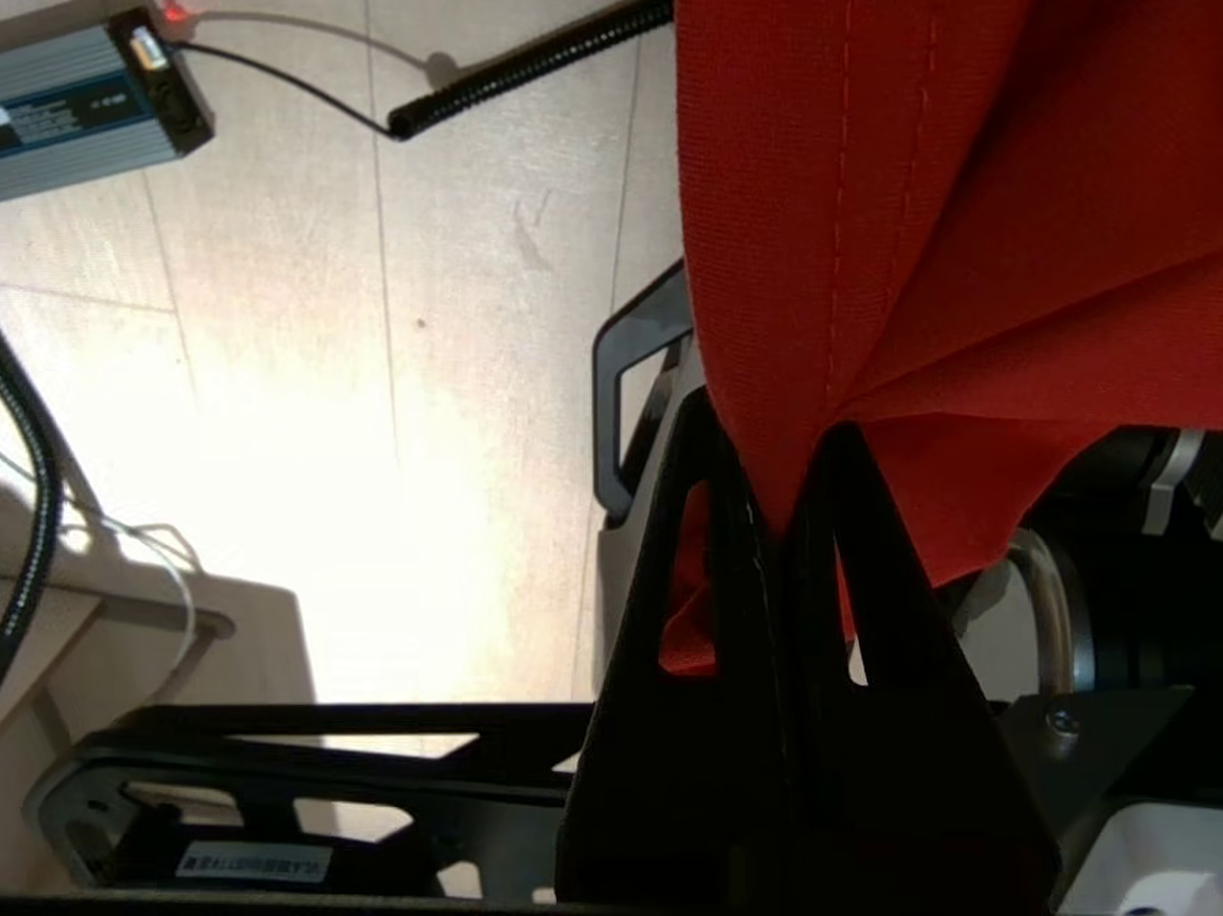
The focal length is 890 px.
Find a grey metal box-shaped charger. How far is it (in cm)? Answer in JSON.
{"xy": [40, 111], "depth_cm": 73.1}
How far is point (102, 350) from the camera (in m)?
0.901
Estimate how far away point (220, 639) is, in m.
1.169
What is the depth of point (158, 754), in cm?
24.6
